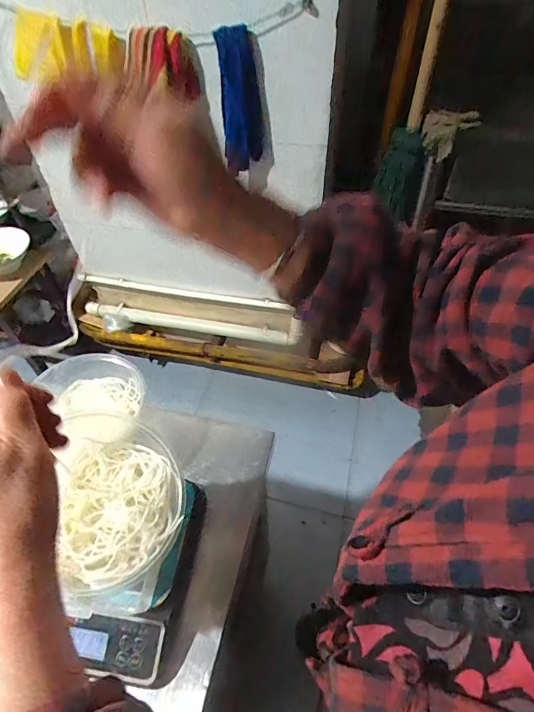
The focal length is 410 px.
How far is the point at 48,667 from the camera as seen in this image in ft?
0.573

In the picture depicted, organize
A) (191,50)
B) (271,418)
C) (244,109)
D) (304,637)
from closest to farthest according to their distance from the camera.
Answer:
(191,50)
(244,109)
(304,637)
(271,418)

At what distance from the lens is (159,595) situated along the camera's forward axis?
1.478 ft

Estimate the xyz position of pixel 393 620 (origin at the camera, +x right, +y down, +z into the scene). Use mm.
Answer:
(77, 162, 251)

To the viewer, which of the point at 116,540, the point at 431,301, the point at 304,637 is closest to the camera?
the point at 431,301

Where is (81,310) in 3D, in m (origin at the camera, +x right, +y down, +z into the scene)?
(-0.744, -0.184, 1.649)

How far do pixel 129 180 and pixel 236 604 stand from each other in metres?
1.211

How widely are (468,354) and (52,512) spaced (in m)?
0.279

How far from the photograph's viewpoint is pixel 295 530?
50.67 inches

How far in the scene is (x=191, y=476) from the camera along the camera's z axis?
1.931ft

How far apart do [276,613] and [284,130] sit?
4.274 feet

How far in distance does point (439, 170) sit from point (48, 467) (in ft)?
3.495

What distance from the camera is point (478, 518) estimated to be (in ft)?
0.676

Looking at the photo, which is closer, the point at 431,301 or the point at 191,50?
the point at 431,301

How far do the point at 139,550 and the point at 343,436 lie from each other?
1154mm

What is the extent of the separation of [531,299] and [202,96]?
100.7cm

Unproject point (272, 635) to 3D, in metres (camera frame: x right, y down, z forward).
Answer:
(0.014, 0.765, 1.123)

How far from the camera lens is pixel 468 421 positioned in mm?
261

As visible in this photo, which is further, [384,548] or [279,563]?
[279,563]

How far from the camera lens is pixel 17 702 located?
16.3 cm

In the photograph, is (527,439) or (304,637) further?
(304,637)

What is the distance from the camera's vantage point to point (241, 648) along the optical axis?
1.085m

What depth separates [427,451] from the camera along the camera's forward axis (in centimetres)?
28.2
